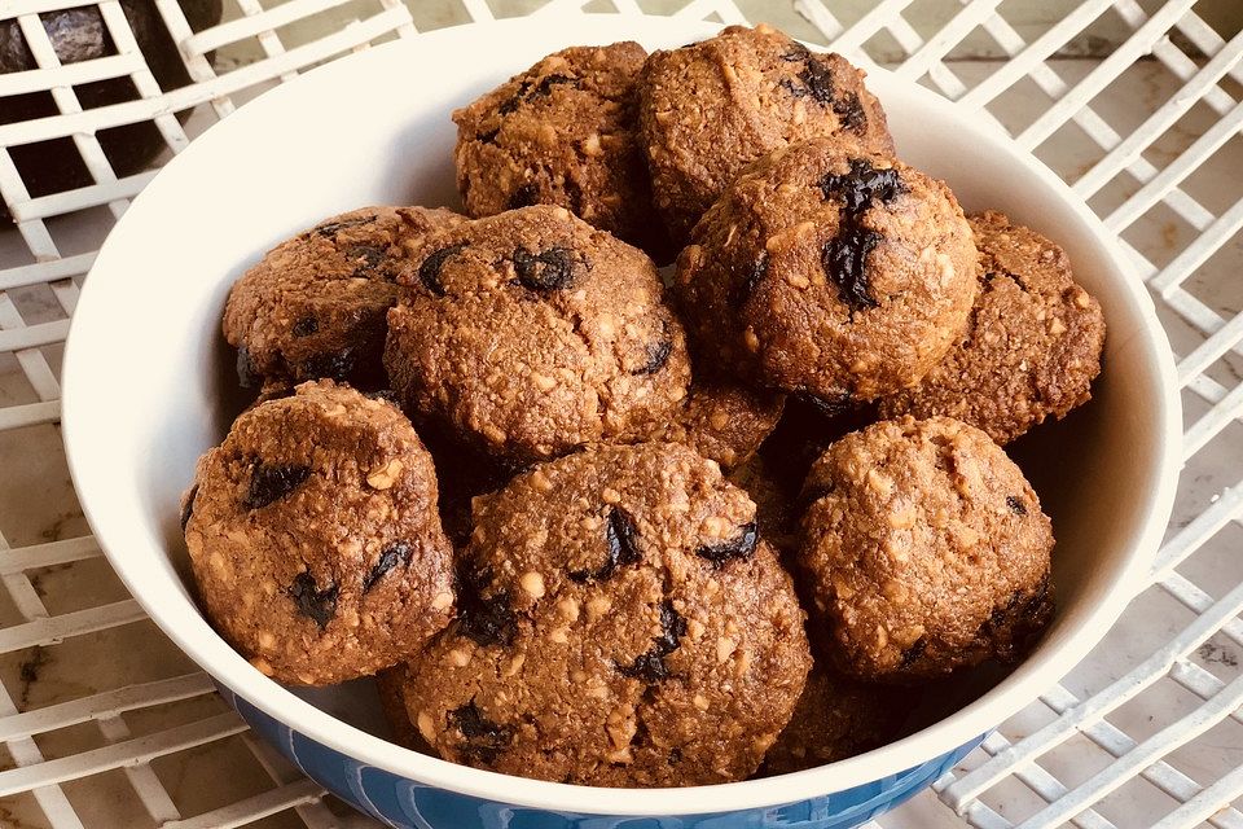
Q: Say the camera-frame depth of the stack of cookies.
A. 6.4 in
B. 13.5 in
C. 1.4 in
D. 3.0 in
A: B
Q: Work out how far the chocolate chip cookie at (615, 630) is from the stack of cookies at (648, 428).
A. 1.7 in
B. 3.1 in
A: A
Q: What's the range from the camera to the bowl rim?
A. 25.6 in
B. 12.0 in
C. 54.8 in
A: B
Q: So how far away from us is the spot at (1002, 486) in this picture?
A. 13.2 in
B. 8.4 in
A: A
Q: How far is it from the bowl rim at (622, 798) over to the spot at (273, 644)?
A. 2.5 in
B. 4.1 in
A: A
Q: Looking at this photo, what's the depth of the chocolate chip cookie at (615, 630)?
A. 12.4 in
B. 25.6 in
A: A
